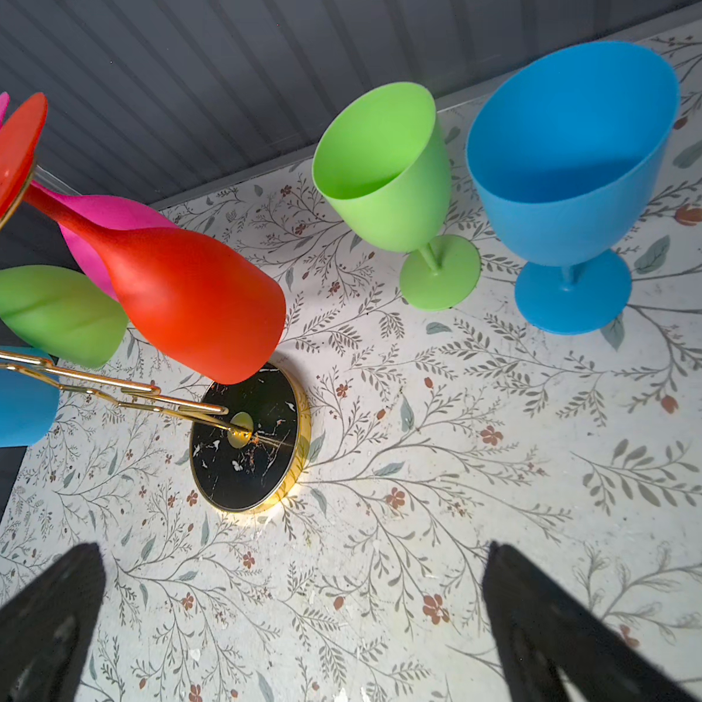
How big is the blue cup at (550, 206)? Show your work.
True size ≈ 18.0 cm
Endpoints: (522, 315), (594, 43)
Size in pixels = √((594 − 522)² + (315 − 43)²) = 281 px
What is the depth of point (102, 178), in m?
0.764
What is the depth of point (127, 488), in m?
0.529
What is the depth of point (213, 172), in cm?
68.7
